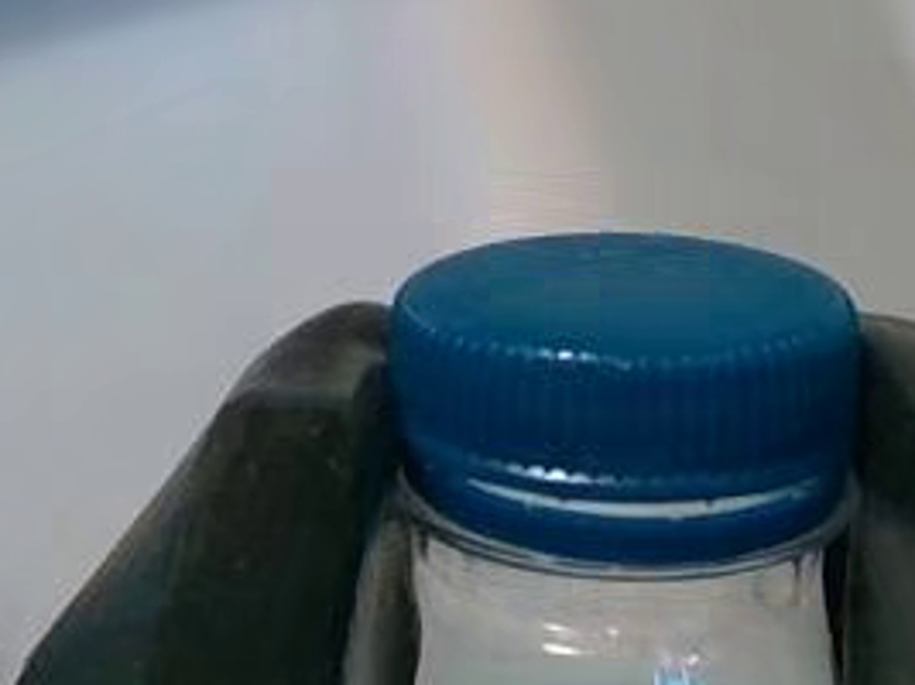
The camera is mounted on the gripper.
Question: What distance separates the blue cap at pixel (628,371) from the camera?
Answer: ~0.077 m

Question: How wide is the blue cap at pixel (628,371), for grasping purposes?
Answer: ~0.027 m

